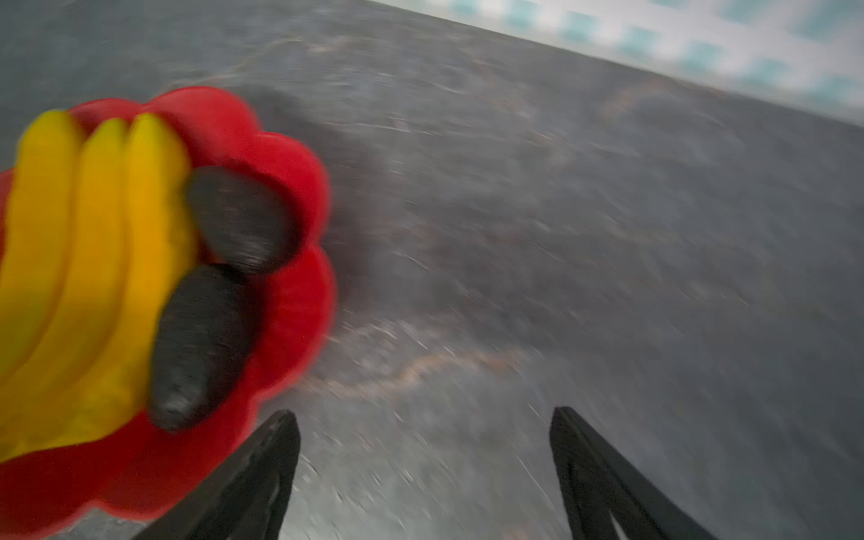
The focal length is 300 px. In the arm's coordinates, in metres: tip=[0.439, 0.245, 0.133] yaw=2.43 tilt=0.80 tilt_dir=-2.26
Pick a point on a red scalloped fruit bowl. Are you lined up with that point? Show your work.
Red scalloped fruit bowl: pixel (130, 473)
Where the gripper would land, going straight down: (426, 397)
Error right in the image ≈ -0.159 m
Error up in the image ≈ -0.031 m
Image right, in the arm's axes = (cos(yaw), sin(yaw)) = (cos(2.43), sin(2.43)) = (-0.757, 0.653)
Image up, in the arm's axes = (-sin(yaw), cos(yaw)) = (-0.653, -0.757)
Move = error right * image right + error up * image up = -0.159 * (-0.757, 0.653) + (-0.031) * (-0.653, -0.757) = (0.141, -0.080) m
Target = tip + move = (0.439, 0.245) + (0.141, -0.080) = (0.580, 0.165) m
Length of the move = sqrt(0.141^2 + (-0.080)^2) = 0.162 m
Lined up (within 0.02 m)? 0.162 >= 0.02, so no
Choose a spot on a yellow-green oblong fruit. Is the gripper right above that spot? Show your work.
Yellow-green oblong fruit: pixel (76, 334)
Where the gripper would land, going straight down: (426, 397)
Error right in the image ≈ -0.215 m
Error up in the image ≈ 0.038 m
Image right, in the arm's axes = (cos(yaw), sin(yaw)) = (cos(2.43), sin(2.43)) = (-0.757, 0.653)
Image up, in the arm's axes = (-sin(yaw), cos(yaw)) = (-0.653, -0.757)
Move = error right * image right + error up * image up = -0.215 * (-0.757, 0.653) + 0.038 * (-0.653, -0.757) = (0.138, -0.169) m
Target = tip + move = (0.439, 0.245) + (0.138, -0.169) = (0.577, 0.076) m
Length of the move = sqrt(0.138^2 + (-0.169)^2) = 0.218 m
Lined up (within 0.02 m)? 0.218 >= 0.02, so no
